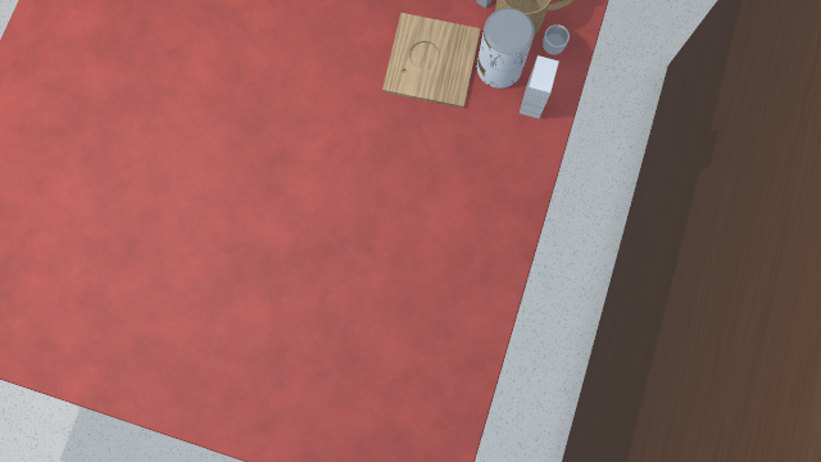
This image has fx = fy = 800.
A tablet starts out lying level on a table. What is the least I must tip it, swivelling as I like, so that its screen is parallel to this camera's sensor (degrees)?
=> 12 degrees
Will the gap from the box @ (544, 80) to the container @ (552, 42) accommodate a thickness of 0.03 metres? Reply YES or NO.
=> YES
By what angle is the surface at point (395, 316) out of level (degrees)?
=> 0 degrees
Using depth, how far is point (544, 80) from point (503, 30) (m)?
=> 0.08 metres
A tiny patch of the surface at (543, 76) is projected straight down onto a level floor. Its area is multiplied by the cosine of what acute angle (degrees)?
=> 0 degrees
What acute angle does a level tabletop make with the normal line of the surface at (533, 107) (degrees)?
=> 0 degrees
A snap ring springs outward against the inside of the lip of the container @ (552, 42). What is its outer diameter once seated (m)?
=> 0.03 metres
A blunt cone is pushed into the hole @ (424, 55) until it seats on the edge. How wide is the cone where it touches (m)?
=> 0.04 metres
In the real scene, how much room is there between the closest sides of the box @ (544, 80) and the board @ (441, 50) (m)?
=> 0.08 metres
